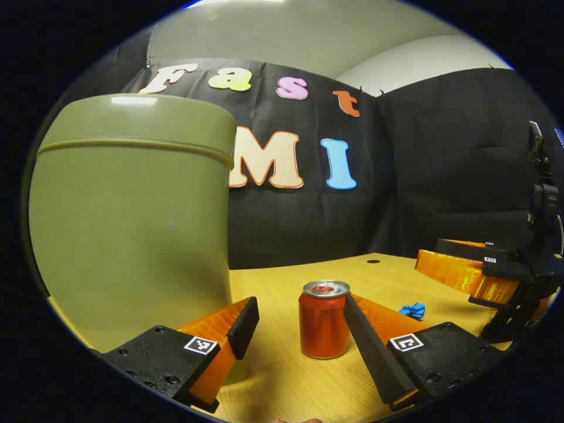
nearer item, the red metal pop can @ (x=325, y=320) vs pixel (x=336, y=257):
the red metal pop can @ (x=325, y=320)
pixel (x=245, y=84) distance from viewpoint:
27.8 inches
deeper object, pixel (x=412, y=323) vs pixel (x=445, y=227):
pixel (x=445, y=227)
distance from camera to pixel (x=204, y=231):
4.2 inches
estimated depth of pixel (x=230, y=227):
25.6 inches
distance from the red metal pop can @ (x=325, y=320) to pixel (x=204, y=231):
5.9 inches
